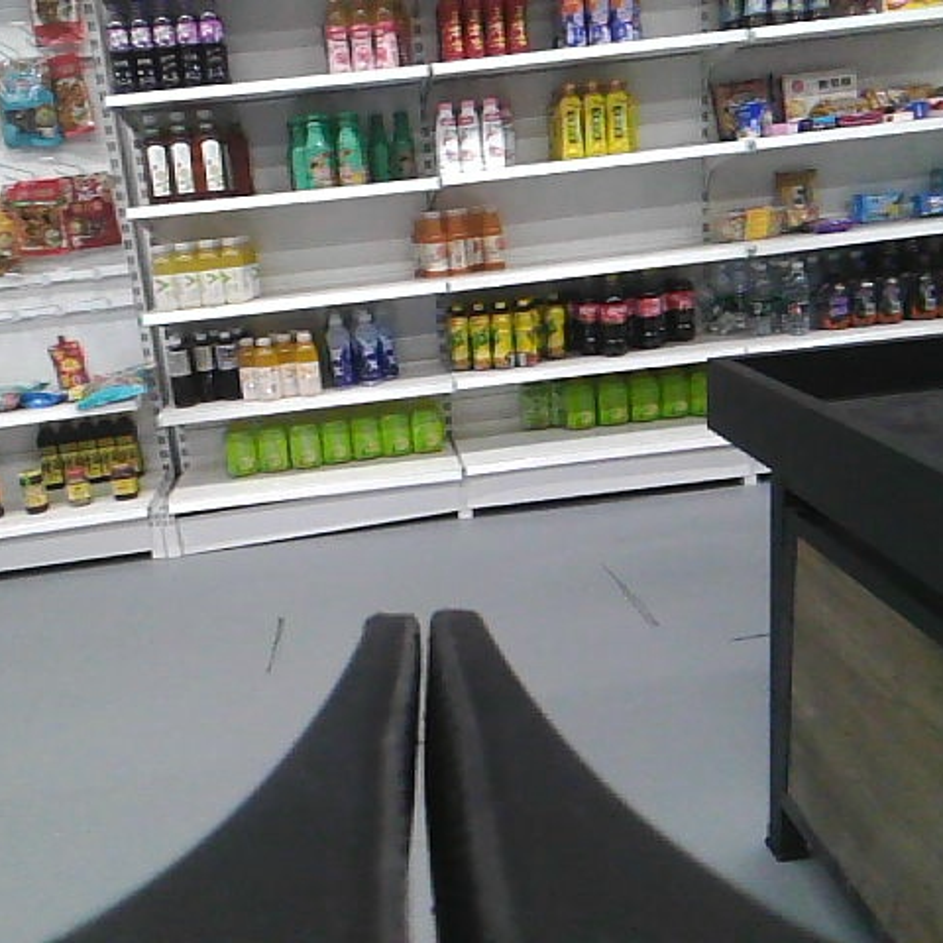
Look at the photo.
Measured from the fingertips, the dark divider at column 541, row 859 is 0.053 m away.
